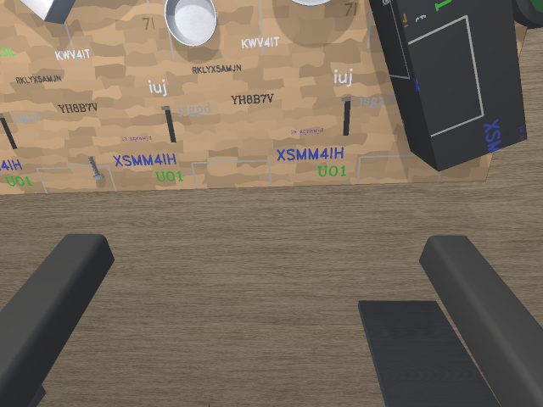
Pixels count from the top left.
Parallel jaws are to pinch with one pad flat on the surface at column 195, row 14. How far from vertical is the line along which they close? 0°
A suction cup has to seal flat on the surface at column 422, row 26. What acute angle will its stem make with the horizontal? 90°
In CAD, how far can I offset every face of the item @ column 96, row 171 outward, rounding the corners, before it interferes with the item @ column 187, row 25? 18.1 centimeters
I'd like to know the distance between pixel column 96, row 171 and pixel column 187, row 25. 20.9 centimeters
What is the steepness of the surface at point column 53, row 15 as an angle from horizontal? 90°
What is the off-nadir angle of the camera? 26°
